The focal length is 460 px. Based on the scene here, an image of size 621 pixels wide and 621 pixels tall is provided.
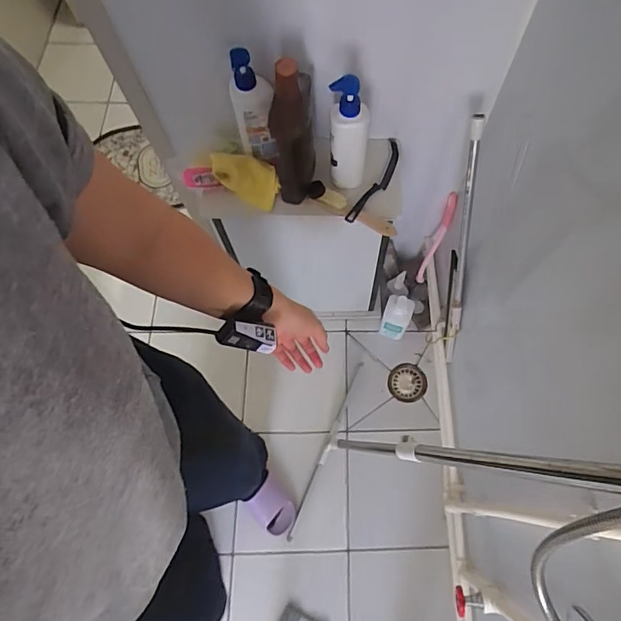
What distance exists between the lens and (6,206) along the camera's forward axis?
0.681ft

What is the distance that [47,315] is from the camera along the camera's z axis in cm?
22.3

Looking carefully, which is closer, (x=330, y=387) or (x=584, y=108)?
(x=584, y=108)

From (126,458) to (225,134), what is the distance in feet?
2.482

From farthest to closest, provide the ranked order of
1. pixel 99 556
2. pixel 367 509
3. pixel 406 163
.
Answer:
1. pixel 367 509
2. pixel 406 163
3. pixel 99 556

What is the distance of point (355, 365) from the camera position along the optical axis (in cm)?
146.0

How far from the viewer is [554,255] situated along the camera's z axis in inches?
43.29

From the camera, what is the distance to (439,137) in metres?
0.935

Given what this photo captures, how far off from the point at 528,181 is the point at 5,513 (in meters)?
1.065

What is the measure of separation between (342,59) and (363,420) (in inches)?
38.94

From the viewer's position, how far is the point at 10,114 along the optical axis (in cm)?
21.4

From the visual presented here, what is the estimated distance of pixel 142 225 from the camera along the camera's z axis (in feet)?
1.320

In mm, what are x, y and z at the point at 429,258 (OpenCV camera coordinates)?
(346, -150, 1291)

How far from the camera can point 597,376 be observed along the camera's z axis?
46.21 inches

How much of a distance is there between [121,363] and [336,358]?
123.2 cm

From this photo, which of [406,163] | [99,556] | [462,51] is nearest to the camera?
[99,556]

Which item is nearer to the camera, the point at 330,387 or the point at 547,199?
the point at 547,199

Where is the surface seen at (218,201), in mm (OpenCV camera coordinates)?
(-180, -219, 936)

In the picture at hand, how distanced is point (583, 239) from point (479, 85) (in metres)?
0.510

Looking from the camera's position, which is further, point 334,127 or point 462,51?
point 334,127

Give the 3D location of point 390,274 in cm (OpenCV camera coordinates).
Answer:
(25.3, -11.3, 141.8)

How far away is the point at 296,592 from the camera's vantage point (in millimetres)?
1233
